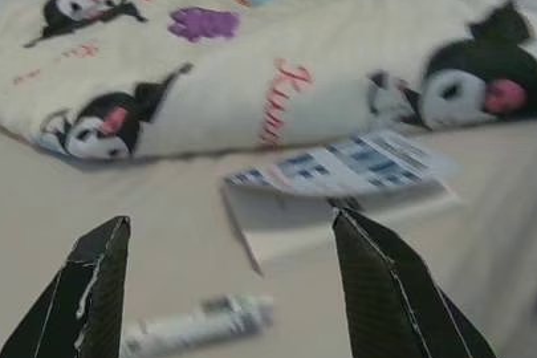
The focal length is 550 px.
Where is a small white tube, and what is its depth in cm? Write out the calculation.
Location: (195, 325)
Edge pixels: (192, 312), (201, 346)
Size in pixels = √((201 − 192)² + (346 − 312)²) = 35 px
Actual size ≈ 2.7 cm
Distance = focal length × actual size ÷ size in pixels = 550 × 2.7 ÷ 35 = 42.4 cm
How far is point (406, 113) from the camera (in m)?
0.592
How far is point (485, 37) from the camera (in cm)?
58.1
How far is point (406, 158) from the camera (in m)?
0.530
